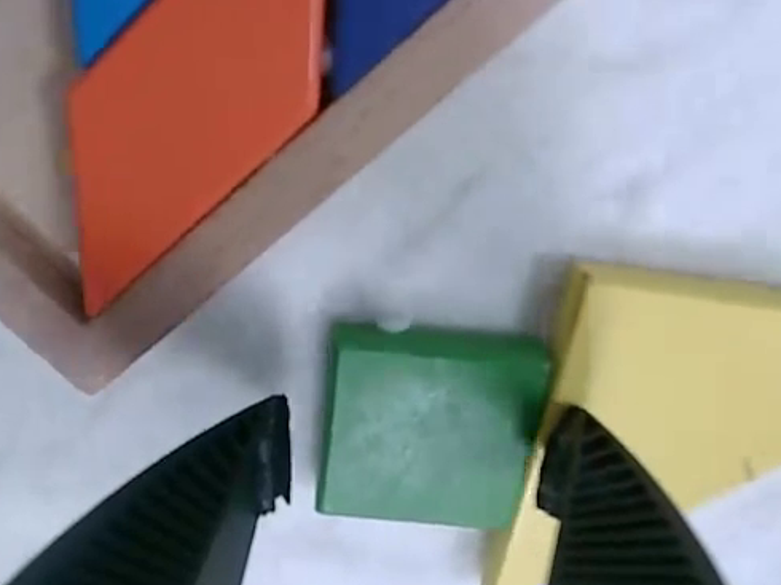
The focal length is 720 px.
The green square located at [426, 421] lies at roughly 12.2 cm from the camera.
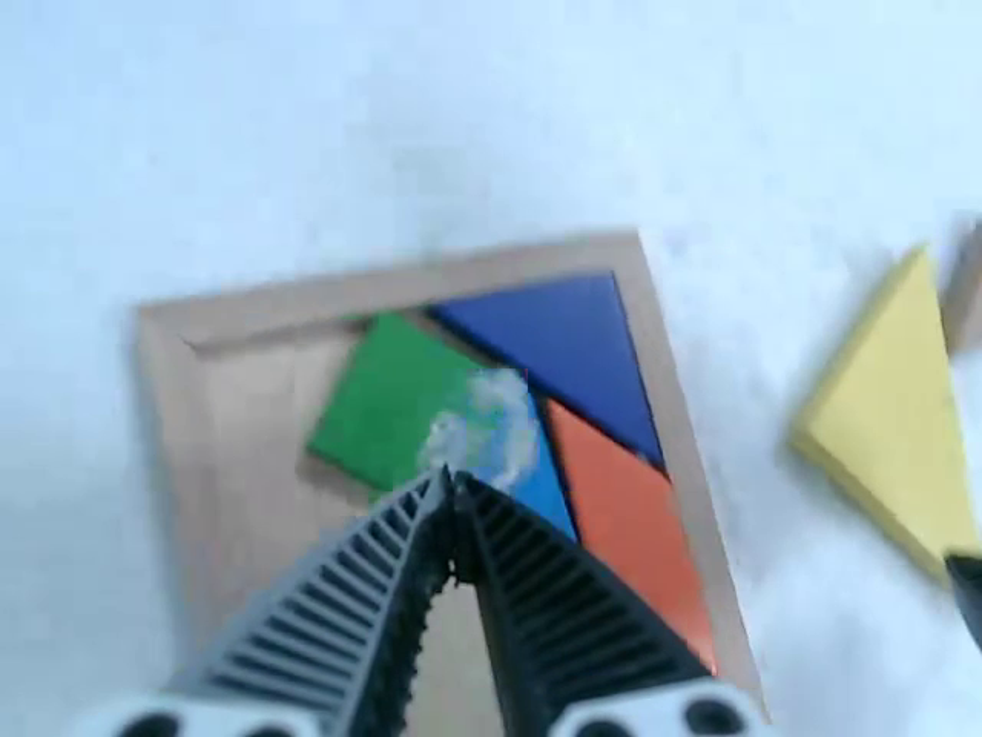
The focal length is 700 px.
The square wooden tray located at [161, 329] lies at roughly 14.2 cm from the camera.
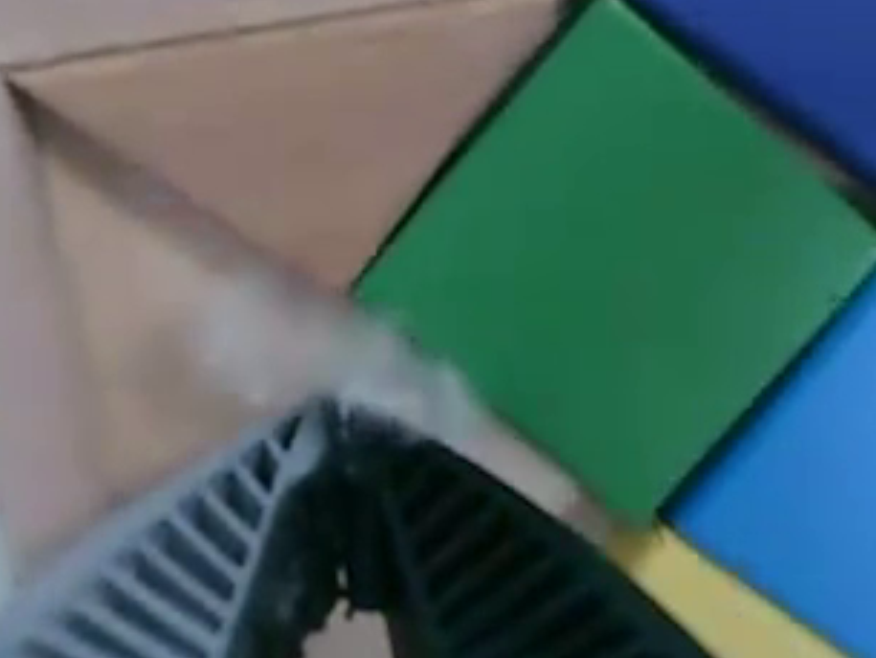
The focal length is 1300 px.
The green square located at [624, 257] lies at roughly 10.7 cm from the camera.
